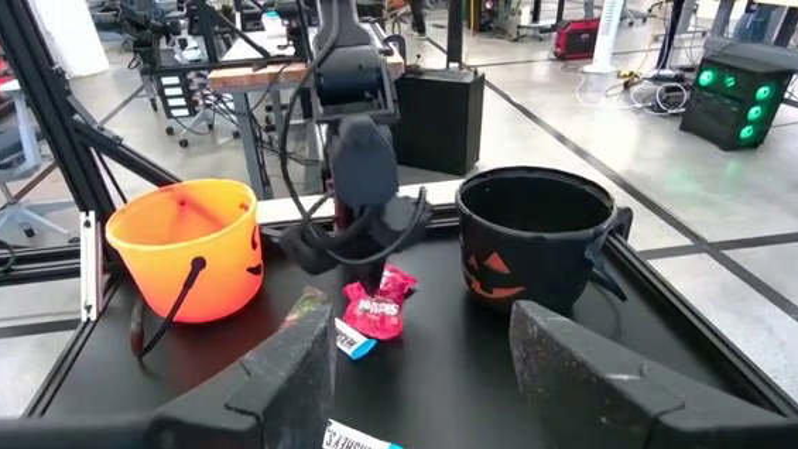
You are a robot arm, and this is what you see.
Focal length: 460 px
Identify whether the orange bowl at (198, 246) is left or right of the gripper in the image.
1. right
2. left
2.

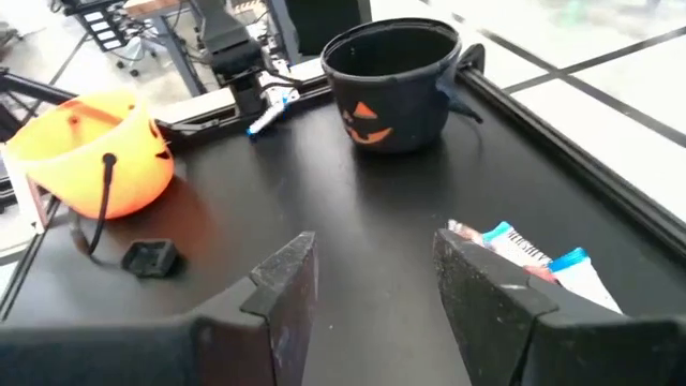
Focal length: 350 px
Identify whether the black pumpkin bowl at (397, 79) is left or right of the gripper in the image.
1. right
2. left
1.

